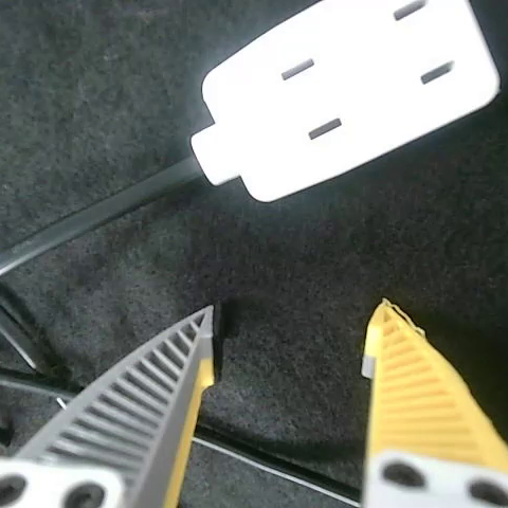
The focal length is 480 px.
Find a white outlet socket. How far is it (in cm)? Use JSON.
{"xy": [347, 91], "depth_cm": 9.1}
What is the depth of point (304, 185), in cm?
9.8
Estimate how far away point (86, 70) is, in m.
0.117
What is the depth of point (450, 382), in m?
0.093
